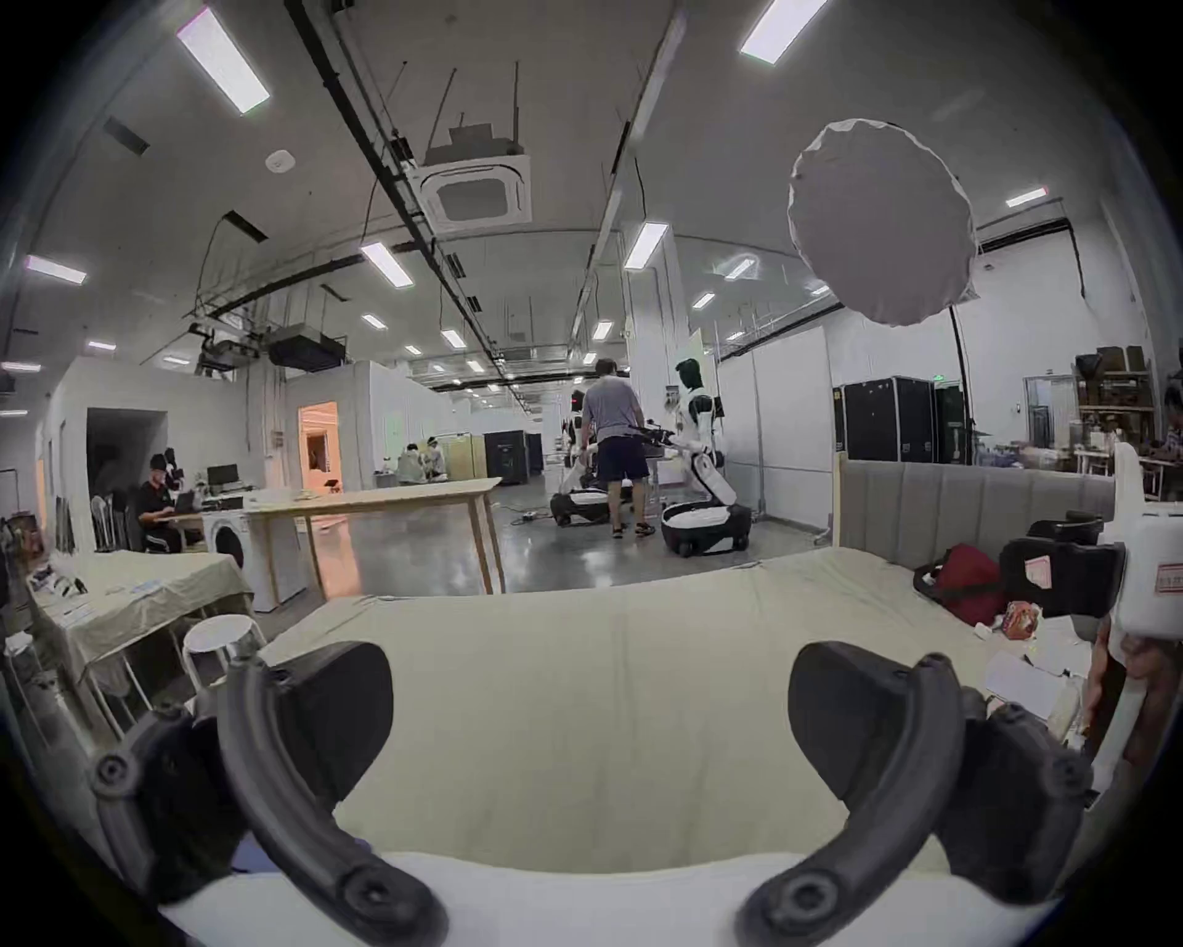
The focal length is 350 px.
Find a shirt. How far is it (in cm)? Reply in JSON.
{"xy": [610, 402], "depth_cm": 313.9}
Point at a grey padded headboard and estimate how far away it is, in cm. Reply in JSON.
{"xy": [897, 494], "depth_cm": 86.9}
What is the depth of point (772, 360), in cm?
301.0
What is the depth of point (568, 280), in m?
7.14
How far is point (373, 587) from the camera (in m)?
2.39
